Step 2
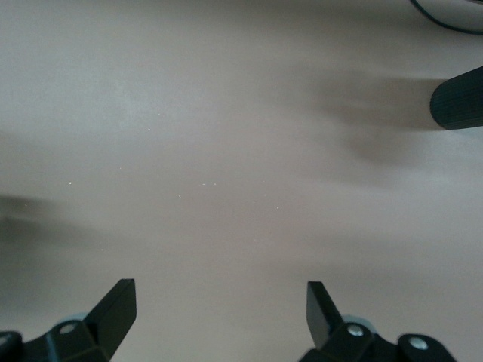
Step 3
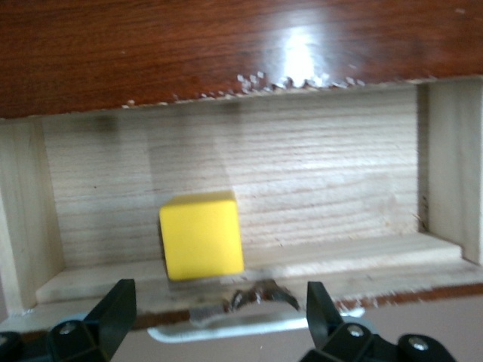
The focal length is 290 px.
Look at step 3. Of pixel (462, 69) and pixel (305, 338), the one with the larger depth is pixel (305, 338).
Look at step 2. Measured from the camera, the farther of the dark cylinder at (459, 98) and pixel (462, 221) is pixel (462, 221).
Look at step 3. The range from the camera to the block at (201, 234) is 19 cm.
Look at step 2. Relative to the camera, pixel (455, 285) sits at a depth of 58 cm.
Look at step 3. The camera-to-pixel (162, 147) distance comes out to 23 cm.
